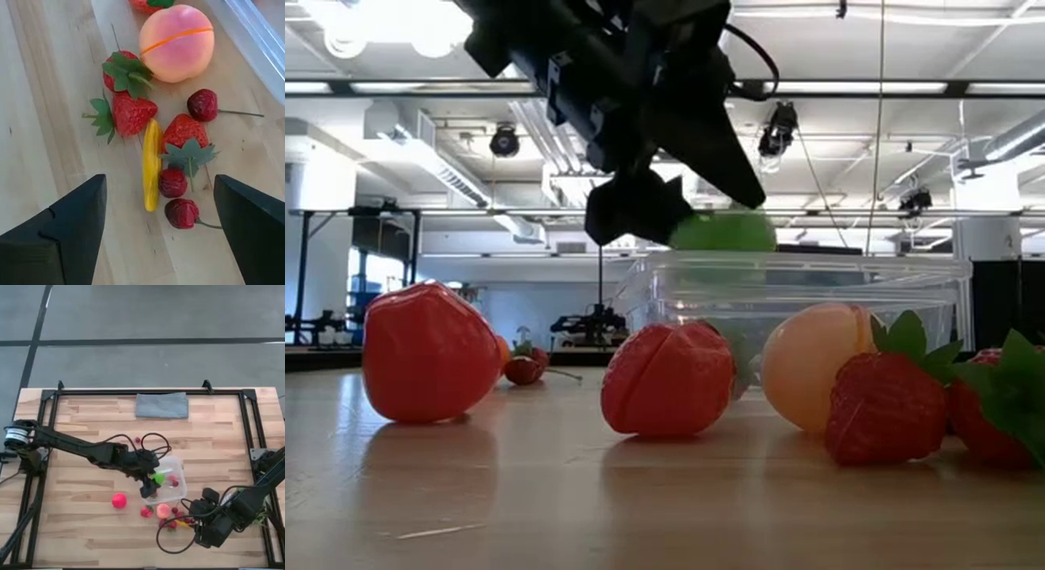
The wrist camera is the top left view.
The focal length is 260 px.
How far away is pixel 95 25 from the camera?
0.222m

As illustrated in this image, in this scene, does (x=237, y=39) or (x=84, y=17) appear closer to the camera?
(x=237, y=39)

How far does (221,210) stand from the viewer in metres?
0.099

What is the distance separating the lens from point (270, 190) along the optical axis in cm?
18.1

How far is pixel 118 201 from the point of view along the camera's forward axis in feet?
0.641

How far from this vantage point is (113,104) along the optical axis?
18.0cm

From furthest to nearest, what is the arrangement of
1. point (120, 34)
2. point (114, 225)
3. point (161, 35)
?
point (120, 34)
point (114, 225)
point (161, 35)

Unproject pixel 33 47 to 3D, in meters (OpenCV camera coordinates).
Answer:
(-0.097, -0.085, 0.228)

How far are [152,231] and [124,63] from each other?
0.122 m

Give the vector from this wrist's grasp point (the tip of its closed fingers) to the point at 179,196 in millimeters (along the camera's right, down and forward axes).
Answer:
(14, 19, 69)

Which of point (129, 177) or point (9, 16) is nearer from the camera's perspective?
point (129, 177)

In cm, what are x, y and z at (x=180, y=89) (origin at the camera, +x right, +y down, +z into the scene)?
(3.0, -4.1, 20.2)

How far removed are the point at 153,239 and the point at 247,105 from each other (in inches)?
4.76

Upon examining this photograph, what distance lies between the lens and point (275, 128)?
0.187 metres

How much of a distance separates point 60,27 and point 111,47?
0.172 ft

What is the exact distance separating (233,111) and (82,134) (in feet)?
0.390

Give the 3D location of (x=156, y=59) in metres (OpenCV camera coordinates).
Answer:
(0.009, -0.055, 0.171)

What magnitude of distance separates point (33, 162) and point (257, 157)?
6.84 inches

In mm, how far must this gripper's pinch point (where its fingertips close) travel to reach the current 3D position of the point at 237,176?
96

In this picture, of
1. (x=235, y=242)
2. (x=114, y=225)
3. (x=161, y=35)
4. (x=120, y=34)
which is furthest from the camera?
(x=120, y=34)

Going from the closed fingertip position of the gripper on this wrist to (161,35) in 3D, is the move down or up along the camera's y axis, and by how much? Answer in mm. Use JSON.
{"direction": "up", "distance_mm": 87}

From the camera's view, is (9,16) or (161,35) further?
(9,16)

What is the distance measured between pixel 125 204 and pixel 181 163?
53 mm

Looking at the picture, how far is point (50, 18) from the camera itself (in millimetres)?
230

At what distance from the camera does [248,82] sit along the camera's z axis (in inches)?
7.70

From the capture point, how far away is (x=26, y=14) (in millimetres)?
234

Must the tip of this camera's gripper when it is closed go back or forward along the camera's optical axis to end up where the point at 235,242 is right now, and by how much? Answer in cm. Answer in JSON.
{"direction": "back", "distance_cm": 2.0}
